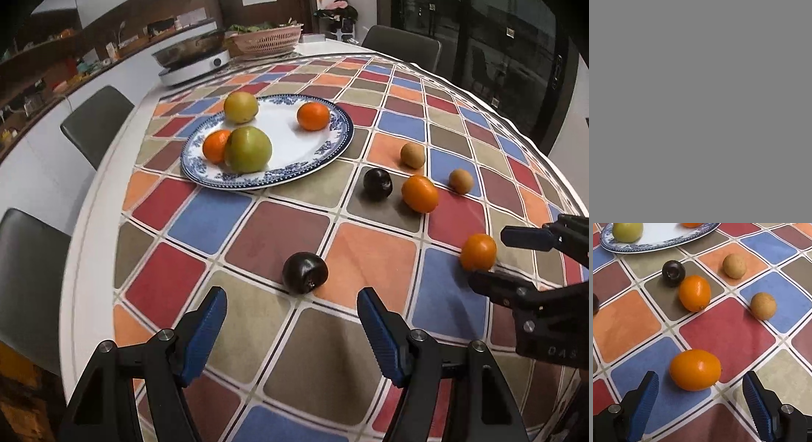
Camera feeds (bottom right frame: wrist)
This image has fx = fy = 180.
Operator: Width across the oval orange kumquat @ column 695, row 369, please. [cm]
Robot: It's about 3.6 centimetres across.
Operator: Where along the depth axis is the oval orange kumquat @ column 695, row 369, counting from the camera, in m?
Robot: Depth: 0.116 metres.
